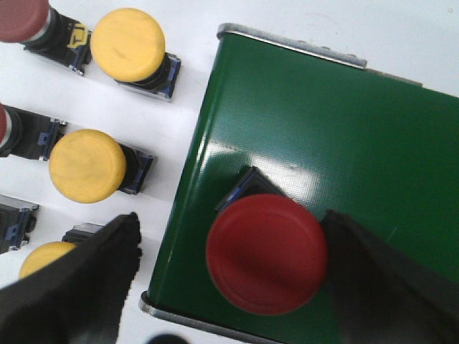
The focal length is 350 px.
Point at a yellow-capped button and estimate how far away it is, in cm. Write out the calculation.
Position in the image: (128, 42)
Edge pixels: (102, 18), (155, 71)
Size in pixels = sqrt((155 - 102)^2 + (71 - 18)^2) = 75 px
Real size: about 3.8 cm
Distance = focal length * real size / size in pixels = 350 * 3.8 / 75 = 17.7 cm
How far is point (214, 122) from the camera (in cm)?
18.8
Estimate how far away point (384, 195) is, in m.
0.188
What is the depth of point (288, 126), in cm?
18.8
